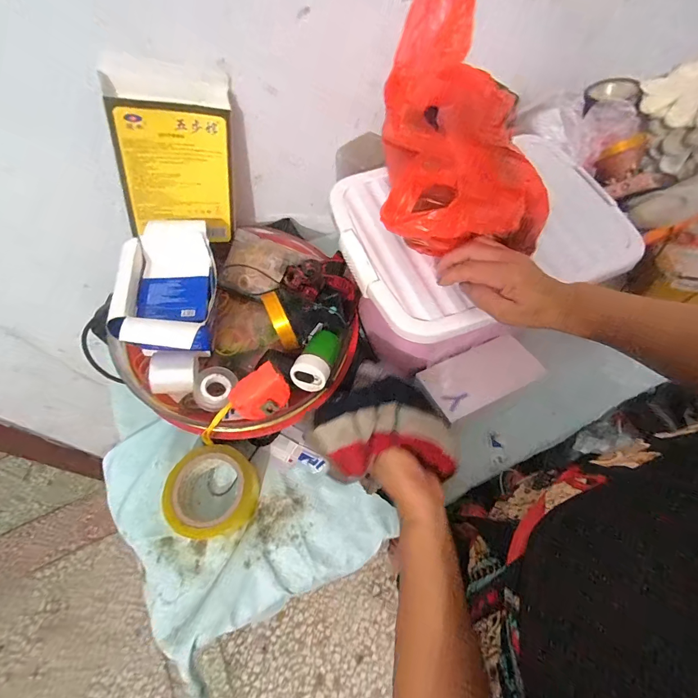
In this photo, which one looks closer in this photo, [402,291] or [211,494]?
[402,291]

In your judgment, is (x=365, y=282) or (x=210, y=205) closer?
(x=365, y=282)

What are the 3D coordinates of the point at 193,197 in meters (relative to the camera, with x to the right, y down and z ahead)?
(-0.219, -0.214, 0.505)

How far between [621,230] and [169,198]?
62.0cm

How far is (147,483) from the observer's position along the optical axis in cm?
49.4

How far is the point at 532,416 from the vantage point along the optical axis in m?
0.540

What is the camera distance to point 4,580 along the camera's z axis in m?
1.090

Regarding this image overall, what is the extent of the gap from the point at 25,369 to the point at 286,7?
2.412 ft

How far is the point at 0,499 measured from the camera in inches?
47.39

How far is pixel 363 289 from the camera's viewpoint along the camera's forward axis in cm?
43.4

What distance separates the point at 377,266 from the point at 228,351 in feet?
0.819

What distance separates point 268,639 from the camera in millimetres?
1014

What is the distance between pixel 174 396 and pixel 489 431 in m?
0.450

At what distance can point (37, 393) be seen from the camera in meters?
0.737

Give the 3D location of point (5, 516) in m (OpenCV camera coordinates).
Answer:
(-1.098, 0.534, 1.177)

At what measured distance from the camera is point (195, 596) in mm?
439

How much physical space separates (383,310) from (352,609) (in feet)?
3.317

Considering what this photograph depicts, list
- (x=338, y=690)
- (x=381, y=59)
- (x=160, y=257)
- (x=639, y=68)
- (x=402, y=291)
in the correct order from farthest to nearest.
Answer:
(x=338, y=690)
(x=639, y=68)
(x=381, y=59)
(x=160, y=257)
(x=402, y=291)

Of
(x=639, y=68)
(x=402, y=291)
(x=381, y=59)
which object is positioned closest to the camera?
(x=402, y=291)

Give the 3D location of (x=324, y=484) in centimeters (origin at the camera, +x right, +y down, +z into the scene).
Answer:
(-3.3, 18.4, 49.1)

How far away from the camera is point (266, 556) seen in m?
0.447

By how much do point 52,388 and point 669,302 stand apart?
100.6cm

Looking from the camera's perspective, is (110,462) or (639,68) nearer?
(110,462)
